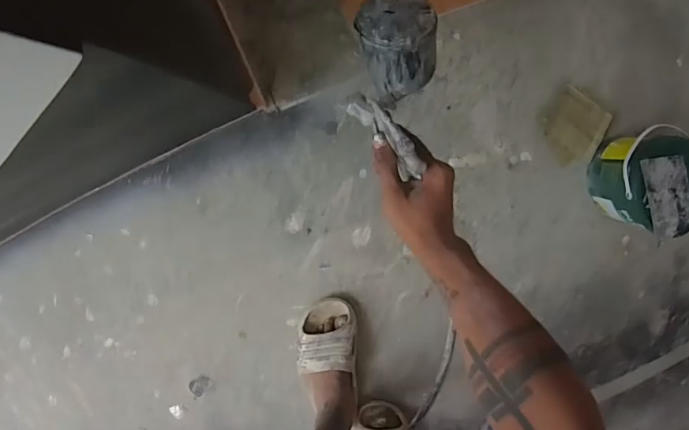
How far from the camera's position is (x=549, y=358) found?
380 millimetres

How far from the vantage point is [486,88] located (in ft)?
2.85

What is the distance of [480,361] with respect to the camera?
0.41 m

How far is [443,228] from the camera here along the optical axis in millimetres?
502

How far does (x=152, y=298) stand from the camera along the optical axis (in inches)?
35.69

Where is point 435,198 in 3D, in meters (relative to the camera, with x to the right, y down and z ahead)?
(0.095, -0.017, 0.498)

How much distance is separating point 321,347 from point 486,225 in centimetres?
39.1

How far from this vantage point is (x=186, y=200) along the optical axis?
0.89 meters

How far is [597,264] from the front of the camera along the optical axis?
90.7cm

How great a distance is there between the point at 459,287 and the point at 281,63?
1.855 ft

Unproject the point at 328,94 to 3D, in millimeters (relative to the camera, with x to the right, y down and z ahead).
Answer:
(-27, -217, 860)

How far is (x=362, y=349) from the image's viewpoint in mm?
928

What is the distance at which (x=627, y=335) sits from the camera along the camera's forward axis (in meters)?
0.94

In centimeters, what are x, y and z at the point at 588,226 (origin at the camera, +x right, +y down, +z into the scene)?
(49.8, 1.8, 89.7)
